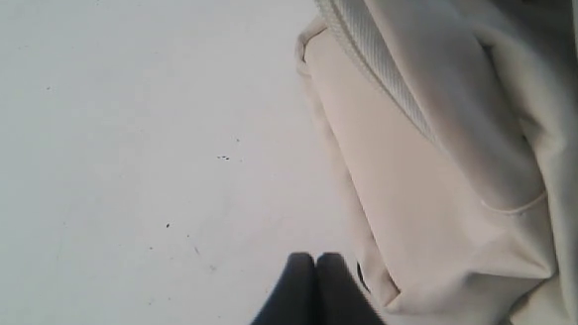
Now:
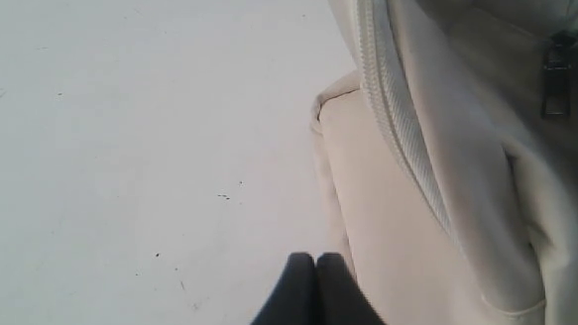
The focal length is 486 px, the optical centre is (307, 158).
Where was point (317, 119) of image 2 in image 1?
[303, 61]
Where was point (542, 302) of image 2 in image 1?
[544, 194]
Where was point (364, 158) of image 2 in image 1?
[356, 90]
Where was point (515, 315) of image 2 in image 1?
[516, 212]
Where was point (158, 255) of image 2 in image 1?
[168, 225]
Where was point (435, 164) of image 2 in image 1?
[403, 70]
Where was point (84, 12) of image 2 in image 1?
[55, 1]
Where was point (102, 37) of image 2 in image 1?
[76, 22]
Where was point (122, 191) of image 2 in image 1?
[121, 171]
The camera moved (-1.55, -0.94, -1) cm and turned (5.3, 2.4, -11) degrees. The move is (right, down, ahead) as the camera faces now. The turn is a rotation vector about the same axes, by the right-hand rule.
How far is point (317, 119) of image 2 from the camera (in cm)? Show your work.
Match in image 1: (303, 61)
Lens distortion: small
With the camera's turn undone = (303, 61) rotated by (-5.3, -2.4, 11) degrees = (297, 106)
Disparity in x = 297 - 317 = -20 px
Pixels from centre = 297 - 307 = -10 px
Depth = (focal length · move right - pixels from centre · move ahead) / disparity = (486 · (-1.55) - (-10) · (-1)) / (-20) = (-753.3 - 10) / (-20) = -763.3 / (-20) = 38.2 cm
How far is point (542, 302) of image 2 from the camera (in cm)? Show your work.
Match in image 1: (544, 194)
Lens distortion: small
With the camera's turn undone = (544, 194) rotated by (-5.3, -2.4, 11) degrees = (507, 281)
Disparity in x = 507 - 542 = -35 px
Pixels from centre = 507 - 307 = 200 px
Depth = (focal length · move right - pixels from centre · move ahead) / disparity = (486 · (-1.55) - 200 · (-1)) / (-35) = (-753.3 - (-200)) / (-35) = -553.3 / (-35) = 15.8 cm
